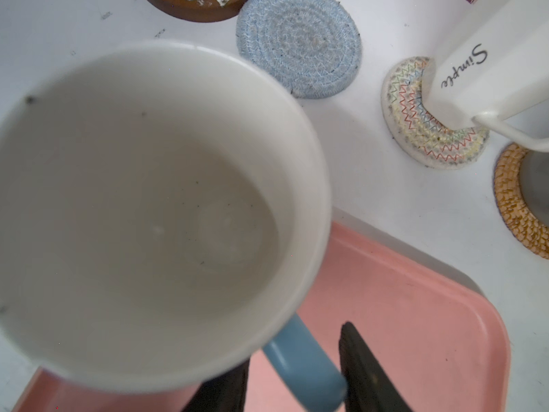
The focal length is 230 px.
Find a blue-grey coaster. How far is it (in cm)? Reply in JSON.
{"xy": [299, 37], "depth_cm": 19.7}
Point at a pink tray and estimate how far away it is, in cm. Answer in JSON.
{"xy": [431, 328], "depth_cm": 16.9}
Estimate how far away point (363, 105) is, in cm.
20.2
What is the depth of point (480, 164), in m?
0.211
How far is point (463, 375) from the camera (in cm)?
16.6
